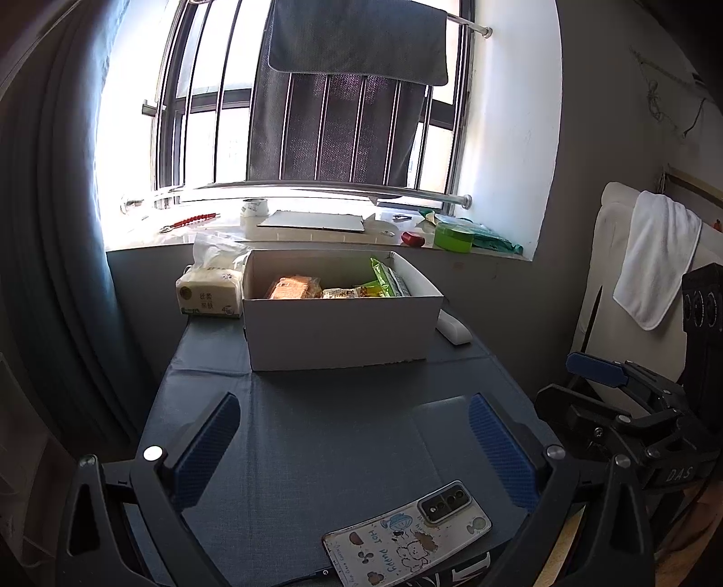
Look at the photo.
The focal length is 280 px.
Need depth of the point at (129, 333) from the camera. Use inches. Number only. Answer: 20.9
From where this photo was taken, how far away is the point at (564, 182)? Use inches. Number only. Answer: 22.6
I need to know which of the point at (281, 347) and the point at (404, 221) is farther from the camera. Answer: point at (404, 221)
